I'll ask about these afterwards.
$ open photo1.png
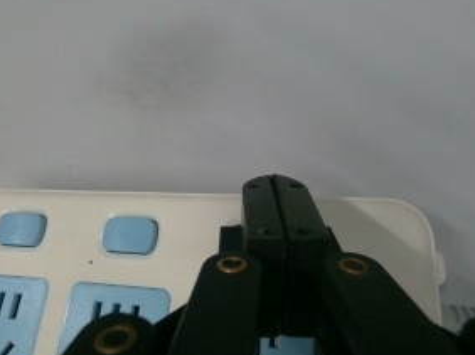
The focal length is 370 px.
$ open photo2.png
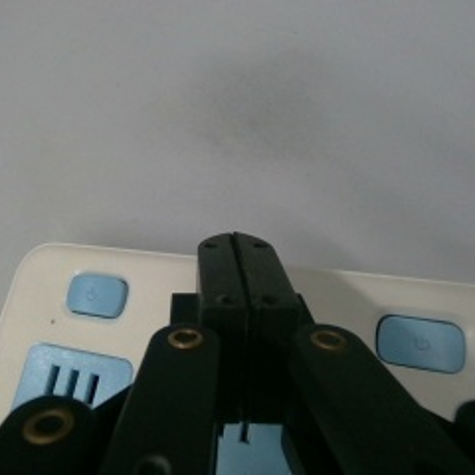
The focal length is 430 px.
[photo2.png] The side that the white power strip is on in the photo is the left.
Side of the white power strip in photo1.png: right.
